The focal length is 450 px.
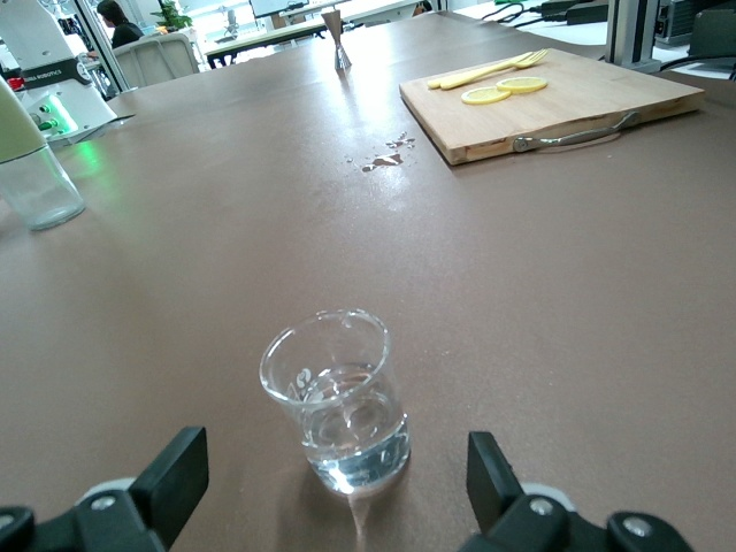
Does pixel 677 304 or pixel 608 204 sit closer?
pixel 677 304

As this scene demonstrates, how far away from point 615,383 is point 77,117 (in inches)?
45.61

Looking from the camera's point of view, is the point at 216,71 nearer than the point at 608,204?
No

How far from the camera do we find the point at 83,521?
9.8 cm

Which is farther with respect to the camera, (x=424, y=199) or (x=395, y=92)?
(x=395, y=92)

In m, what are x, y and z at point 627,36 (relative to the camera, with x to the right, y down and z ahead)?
(0.310, -0.292, 0.532)

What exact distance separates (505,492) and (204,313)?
0.805 feet

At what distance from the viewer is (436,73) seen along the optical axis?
76.7 cm

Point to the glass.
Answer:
(342, 400)

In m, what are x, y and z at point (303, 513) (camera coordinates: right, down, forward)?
(-0.027, 0.093, 0.174)

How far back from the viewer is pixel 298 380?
180 millimetres

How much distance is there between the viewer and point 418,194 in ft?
1.27

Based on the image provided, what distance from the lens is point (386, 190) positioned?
408 mm

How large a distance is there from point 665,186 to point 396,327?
223 mm

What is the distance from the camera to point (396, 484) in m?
0.17

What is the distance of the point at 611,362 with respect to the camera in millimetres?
200

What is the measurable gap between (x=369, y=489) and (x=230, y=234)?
0.29 m

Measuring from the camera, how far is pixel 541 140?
15.93 inches
